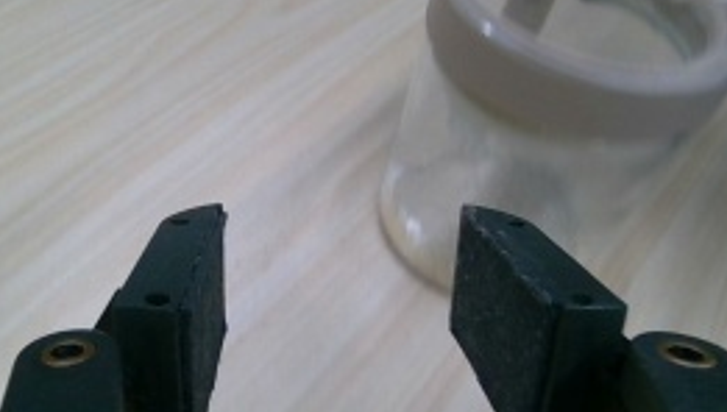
closer to camera: pixel (441, 407) or pixel (694, 204)? pixel (441, 407)
Which is nearer to the camera, would you say: pixel (34, 313) or pixel (572, 377)? pixel (572, 377)
Compute the depth of pixel (681, 90) in camera coordinates. Roughly is fine. Don't use digits. fifteen centimetres
